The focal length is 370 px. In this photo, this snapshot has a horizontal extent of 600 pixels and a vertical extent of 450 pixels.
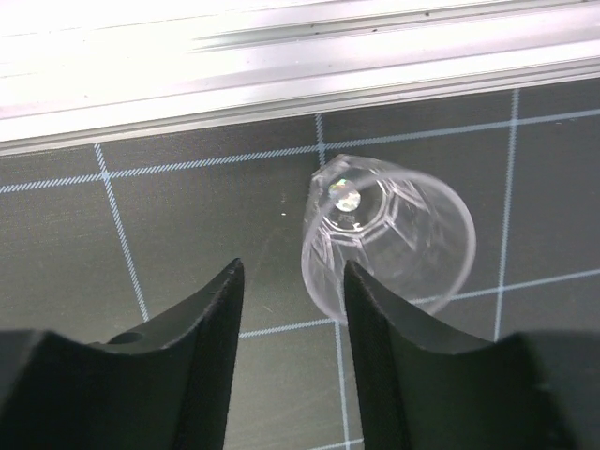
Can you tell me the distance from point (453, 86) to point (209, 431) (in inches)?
7.53

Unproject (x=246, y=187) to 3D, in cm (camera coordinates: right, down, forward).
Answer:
(-2.9, -2.1, 19.4)

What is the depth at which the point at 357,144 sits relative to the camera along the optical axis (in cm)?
19.5

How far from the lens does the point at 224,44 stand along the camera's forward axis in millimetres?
171

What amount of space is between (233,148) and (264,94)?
3.1 centimetres

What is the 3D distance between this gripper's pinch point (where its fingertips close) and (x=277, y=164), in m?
0.067

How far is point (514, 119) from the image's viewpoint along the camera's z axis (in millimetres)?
203

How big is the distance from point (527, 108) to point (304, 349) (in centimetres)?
19.0

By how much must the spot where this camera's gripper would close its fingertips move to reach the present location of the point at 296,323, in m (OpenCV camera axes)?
(0.001, 0.040, 0.074)

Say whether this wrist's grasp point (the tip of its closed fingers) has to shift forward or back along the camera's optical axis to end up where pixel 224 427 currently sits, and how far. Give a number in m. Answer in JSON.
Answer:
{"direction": "back", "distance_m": 0.037}

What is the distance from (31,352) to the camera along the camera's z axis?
3.6 cm

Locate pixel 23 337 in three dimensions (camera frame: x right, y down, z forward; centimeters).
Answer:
(-2.8, 1.1, 3.6)

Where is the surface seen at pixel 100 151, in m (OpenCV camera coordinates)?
(-0.098, -0.037, 0.178)

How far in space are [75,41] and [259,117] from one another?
0.087 m

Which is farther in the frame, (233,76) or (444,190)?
(444,190)

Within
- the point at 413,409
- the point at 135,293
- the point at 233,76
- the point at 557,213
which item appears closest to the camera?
the point at 413,409

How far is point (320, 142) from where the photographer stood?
19.2 cm

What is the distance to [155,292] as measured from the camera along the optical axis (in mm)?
204

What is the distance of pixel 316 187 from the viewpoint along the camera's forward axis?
19.4 centimetres

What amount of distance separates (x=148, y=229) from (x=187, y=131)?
0.181ft

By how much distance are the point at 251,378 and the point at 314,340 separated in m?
0.046

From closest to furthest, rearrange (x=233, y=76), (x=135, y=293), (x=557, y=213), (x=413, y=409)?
(x=413, y=409) < (x=233, y=76) < (x=135, y=293) < (x=557, y=213)

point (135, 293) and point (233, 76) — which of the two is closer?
point (233, 76)

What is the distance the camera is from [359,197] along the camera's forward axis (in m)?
0.198

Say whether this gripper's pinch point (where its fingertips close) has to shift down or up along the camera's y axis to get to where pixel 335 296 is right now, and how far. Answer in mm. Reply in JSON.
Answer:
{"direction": "down", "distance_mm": 23}

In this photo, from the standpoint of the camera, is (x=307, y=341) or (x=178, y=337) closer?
(x=178, y=337)

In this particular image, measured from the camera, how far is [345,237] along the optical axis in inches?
8.08
